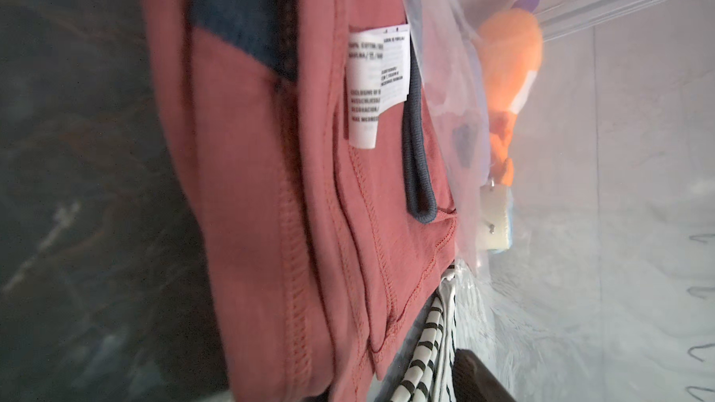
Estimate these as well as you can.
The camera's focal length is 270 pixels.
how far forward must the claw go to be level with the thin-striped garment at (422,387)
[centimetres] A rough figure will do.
5 cm
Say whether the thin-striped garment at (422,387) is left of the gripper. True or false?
false
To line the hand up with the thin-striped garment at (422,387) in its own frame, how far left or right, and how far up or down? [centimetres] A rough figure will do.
3 cm right; 8 cm down
